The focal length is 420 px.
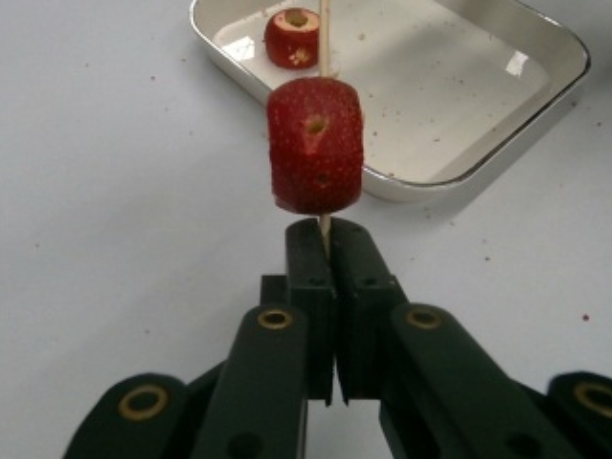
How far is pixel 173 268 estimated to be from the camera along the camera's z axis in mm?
137

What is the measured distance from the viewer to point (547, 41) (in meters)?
0.217

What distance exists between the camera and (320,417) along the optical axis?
0.389 feet

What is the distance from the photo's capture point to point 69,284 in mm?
129

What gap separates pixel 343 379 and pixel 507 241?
10.9 centimetres

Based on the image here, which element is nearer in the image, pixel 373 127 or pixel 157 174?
pixel 157 174

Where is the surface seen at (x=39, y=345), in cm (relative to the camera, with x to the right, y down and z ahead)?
(-8.0, 3.5, 11.8)

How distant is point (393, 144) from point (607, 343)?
103mm

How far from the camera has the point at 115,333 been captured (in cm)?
12.3

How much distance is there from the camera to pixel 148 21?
8.18 inches

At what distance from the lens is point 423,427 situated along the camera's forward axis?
0.064 metres

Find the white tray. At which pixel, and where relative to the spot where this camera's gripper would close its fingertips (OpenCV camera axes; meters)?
(488, 157), offset (0.064, -0.033, 0.044)

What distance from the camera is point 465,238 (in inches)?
6.28

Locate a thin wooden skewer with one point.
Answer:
(324, 43)

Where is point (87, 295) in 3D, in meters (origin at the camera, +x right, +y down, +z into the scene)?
(-0.071, 0.021, 0.128)

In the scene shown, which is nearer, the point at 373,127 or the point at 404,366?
the point at 404,366

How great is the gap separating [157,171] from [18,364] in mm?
80

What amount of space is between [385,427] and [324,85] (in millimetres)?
65
